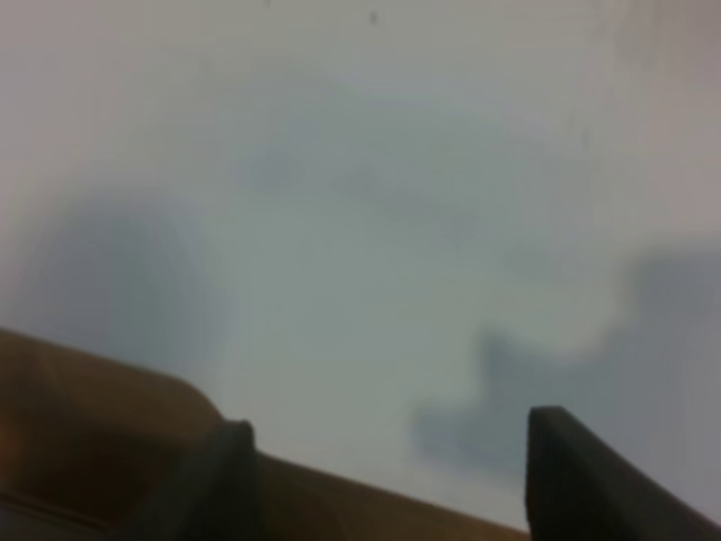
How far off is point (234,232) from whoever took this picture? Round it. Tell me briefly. 38 centimeters.
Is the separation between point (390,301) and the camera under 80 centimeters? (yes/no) yes
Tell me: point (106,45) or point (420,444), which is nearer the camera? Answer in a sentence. Point (420,444) is nearer the lens.
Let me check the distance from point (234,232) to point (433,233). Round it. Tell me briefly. Roughly 11 centimeters.
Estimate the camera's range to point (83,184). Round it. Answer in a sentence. It's roughly 39 centimeters from the lens.
